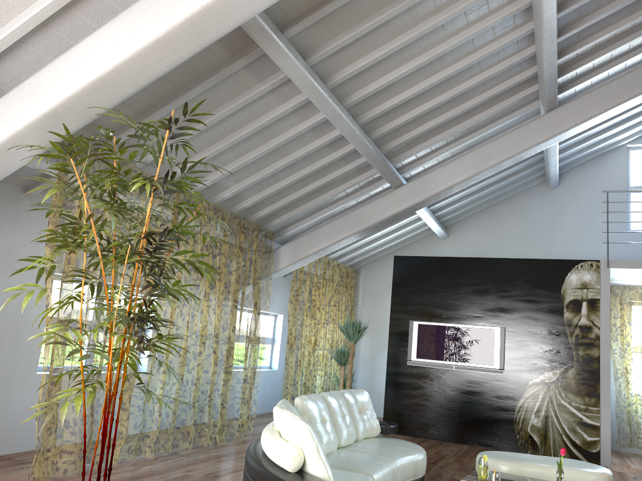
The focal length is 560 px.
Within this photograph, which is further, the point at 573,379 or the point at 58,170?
the point at 573,379

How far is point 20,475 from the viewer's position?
4.18m

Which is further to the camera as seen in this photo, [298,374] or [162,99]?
[298,374]

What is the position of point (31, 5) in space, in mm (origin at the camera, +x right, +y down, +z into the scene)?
(-1728, -1403, 3321)

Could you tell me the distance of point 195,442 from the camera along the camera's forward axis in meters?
9.03

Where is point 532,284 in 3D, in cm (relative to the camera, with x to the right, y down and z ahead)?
(292, 61, 767)

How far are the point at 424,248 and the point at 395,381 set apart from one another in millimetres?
2849

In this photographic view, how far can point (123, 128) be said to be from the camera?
4600mm

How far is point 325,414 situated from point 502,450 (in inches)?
170

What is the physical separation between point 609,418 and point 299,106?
5.51 metres

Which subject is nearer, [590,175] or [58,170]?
[58,170]

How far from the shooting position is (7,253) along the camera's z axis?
4.77 metres

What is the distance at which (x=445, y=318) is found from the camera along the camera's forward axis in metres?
8.04

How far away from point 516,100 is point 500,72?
0.82m

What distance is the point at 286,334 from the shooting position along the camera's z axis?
9.63 m

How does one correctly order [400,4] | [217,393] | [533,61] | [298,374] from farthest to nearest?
1. [298,374]
2. [217,393]
3. [533,61]
4. [400,4]

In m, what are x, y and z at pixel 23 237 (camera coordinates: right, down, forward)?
(-2.63, -0.03, 4.91)

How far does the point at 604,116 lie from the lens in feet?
20.9

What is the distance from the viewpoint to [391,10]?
4.33 m

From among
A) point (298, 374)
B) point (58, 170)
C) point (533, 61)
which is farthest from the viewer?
point (298, 374)

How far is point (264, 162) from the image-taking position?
19.4ft

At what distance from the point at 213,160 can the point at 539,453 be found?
5.56m

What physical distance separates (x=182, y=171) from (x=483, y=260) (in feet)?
18.8
